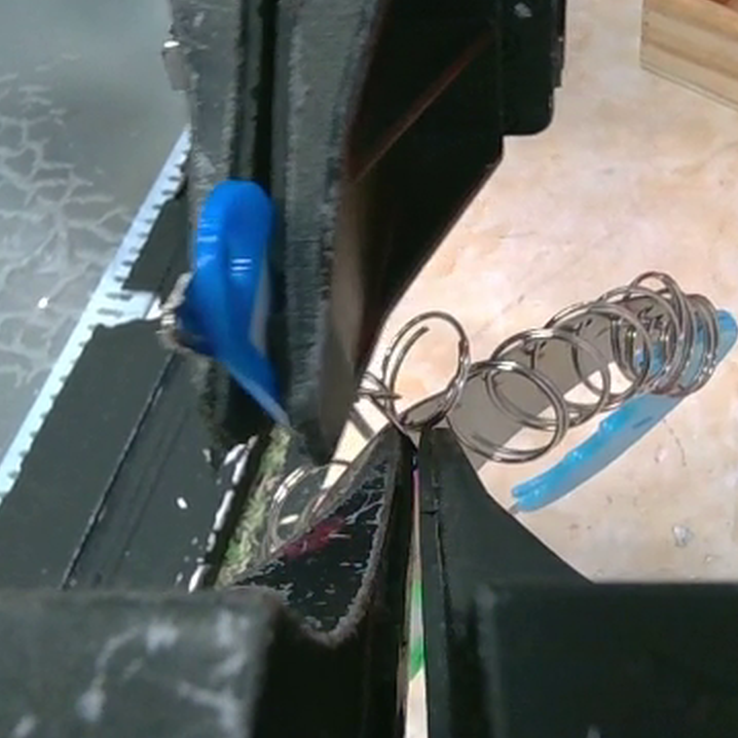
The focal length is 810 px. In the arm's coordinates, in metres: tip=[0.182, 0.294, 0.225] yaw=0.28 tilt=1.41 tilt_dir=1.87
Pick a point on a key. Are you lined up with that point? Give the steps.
Key: pixel (231, 278)
Going straight down, the gripper lands at: (423, 444)
Gap right in the picture: about -0.011 m
Gap up in the picture: about -0.012 m, ignoring height (the point only appears above the landing spot because of the viewpoint)
Picture right, in the arm's axes = (cos(yaw), sin(yaw)) = (cos(0.28), sin(0.28)) = (0.961, 0.276)
Picture up, in the arm's axes = (-sin(yaw), cos(yaw)) = (-0.276, 0.961)
Move = gap right * picture right + gap up * picture up = -0.011 * (0.961, 0.276) + (-0.012) * (-0.276, 0.961) = (-0.007, -0.015) m
Target = tip + move = (0.182, 0.294) + (-0.007, -0.015) = (0.175, 0.279) m
Length of the move = sqrt((-0.007)^2 + (-0.015)^2) = 0.017 m
Lined up (within 0.02 m)? 0.017 < 0.02, so yes
